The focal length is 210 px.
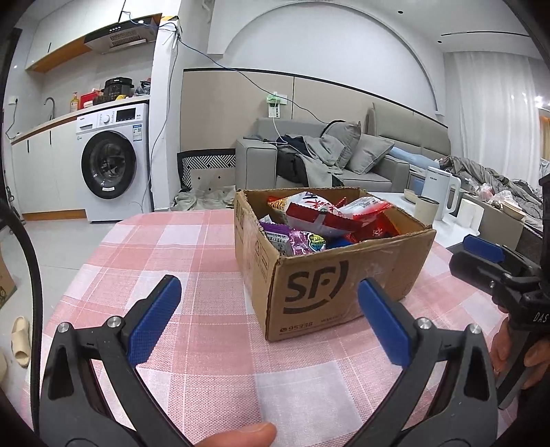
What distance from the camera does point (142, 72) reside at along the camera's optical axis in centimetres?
142.2

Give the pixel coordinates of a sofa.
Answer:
[344,165]

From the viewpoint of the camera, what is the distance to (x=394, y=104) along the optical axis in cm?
231.9

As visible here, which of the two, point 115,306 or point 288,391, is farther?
point 115,306

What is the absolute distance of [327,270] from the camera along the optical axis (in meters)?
0.155

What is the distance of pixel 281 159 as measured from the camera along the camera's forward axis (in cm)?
158.9

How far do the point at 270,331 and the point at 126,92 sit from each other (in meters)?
2.306

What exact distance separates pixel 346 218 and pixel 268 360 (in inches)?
7.14

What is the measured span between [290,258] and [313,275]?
0.025 m

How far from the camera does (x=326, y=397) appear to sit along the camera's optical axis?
13.1 cm

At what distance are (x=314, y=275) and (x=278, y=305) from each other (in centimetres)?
3.9

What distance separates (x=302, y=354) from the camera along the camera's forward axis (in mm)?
179

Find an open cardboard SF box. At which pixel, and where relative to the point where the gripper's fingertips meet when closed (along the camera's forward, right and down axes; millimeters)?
(329,284), offset (33, 49, 19)

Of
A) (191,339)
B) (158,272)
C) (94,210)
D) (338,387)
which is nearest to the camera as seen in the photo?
(338,387)

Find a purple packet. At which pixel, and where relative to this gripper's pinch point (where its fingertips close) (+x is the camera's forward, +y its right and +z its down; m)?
(295,239), offset (0.065, 0.024, -0.016)

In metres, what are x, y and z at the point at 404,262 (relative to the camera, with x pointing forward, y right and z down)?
(0.186, 0.140, 0.046)

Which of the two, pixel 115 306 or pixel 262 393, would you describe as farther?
pixel 115 306

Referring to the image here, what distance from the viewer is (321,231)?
0.240 m

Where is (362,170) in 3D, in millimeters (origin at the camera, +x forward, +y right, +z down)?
(1947, 925, -484)

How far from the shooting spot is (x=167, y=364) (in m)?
0.158

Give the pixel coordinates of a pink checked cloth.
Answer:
(191, 261)
